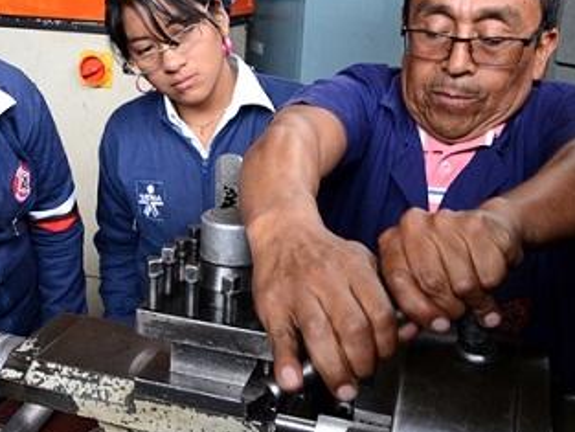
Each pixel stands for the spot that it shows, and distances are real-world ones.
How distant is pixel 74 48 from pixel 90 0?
5.8 inches

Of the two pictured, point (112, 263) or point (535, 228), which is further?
point (112, 263)

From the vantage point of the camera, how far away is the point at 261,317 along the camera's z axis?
2.25 ft

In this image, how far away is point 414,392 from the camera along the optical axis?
25.0 inches

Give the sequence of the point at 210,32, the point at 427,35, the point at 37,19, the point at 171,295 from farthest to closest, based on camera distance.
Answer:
the point at 37,19, the point at 210,32, the point at 427,35, the point at 171,295

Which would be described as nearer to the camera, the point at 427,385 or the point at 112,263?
the point at 427,385

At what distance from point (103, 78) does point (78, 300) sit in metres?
0.89

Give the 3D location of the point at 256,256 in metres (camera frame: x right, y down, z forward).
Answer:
(-0.03, 0.04, 0.74)

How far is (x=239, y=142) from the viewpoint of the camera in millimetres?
1482

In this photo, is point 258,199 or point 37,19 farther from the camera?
point 37,19

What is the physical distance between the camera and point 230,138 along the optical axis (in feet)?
4.85

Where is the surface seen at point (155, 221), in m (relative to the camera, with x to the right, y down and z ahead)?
(-0.25, 0.01, 1.47)

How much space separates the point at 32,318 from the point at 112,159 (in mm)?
348

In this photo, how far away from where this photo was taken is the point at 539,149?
1.10 metres

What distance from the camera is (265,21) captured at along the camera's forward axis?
9.83 feet

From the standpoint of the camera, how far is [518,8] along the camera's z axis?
3.36 ft

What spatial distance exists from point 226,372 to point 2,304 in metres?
0.76

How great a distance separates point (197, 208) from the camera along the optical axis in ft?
4.87

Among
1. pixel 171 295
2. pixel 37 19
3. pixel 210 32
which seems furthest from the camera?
pixel 37 19

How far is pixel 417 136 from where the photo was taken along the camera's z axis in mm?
1153

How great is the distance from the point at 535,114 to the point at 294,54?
176 centimetres

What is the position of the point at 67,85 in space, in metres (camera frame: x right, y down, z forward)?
(-0.65, -0.39, 2.22)

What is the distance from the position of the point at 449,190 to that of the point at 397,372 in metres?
0.49
